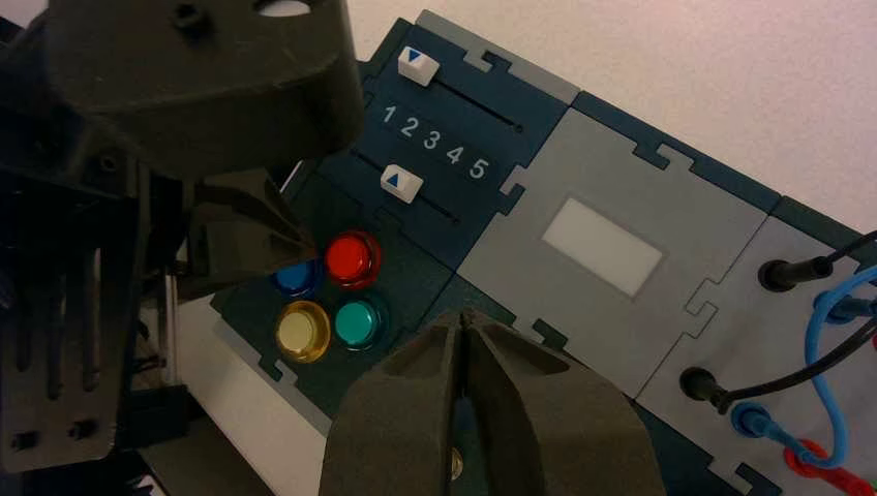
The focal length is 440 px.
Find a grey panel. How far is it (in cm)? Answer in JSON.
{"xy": [610, 234], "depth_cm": 20.0}
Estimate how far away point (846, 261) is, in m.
0.173
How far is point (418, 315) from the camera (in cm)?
21.9
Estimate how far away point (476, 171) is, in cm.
22.0
